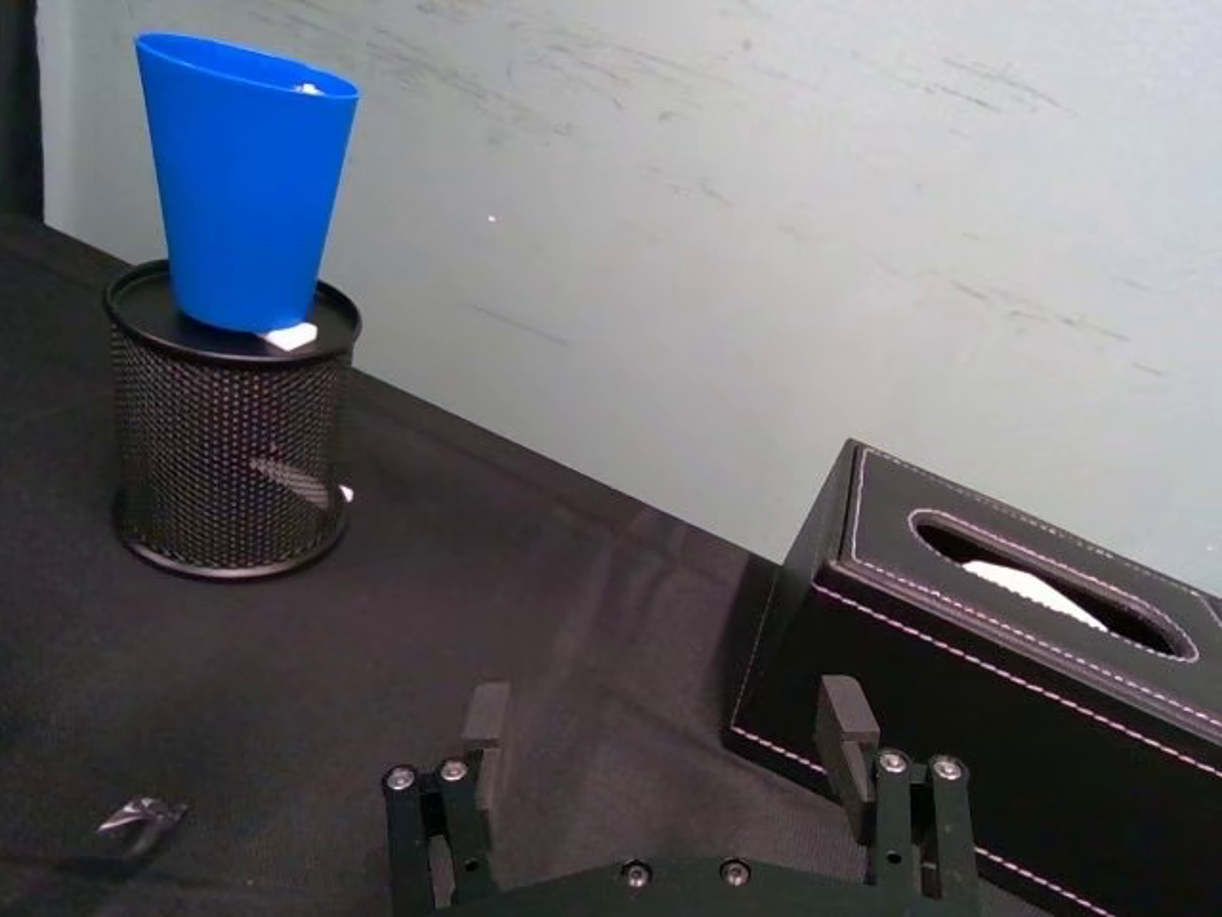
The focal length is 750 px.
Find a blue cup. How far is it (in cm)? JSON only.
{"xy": [249, 125], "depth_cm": 21.3}
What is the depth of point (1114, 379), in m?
0.609
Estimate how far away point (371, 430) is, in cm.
41.3
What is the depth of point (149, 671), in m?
0.245
